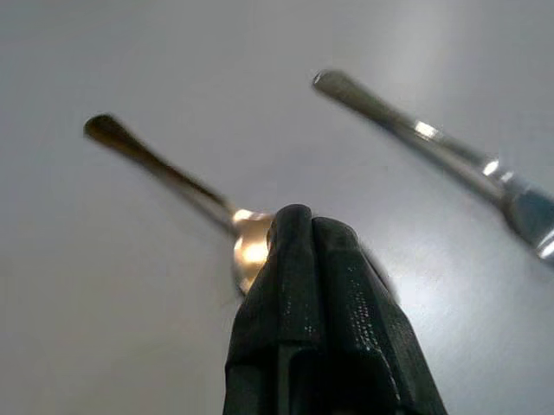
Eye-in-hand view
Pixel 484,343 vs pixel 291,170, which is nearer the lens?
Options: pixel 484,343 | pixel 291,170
pixel 484,343

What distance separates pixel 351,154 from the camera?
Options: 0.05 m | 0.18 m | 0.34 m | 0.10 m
0.18 m

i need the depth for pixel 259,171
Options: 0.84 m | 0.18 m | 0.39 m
0.18 m

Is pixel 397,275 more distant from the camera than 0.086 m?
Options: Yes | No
Yes

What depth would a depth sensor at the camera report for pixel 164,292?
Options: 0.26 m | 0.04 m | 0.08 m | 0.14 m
0.14 m

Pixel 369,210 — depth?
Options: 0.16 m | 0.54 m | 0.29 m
0.16 m

